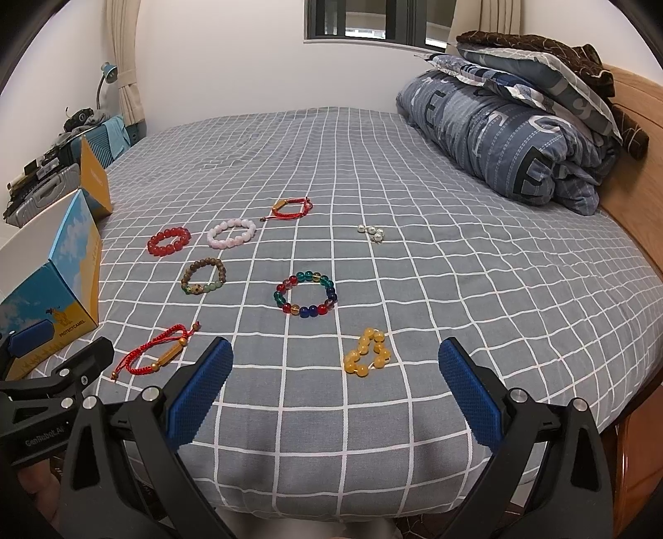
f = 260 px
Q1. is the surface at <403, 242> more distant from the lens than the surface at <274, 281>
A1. yes

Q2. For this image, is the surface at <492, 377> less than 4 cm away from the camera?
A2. no

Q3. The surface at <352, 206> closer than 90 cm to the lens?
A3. yes

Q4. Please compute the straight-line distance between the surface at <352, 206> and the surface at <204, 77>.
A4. Around 121.2 cm.

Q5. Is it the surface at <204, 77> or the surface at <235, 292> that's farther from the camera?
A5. the surface at <204, 77>

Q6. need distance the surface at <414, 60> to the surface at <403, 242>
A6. About 114.5 cm.

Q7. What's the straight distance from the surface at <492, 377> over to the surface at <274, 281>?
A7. My estimate is 24.4 cm.

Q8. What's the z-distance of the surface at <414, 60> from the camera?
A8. 88.1 cm, roughly.

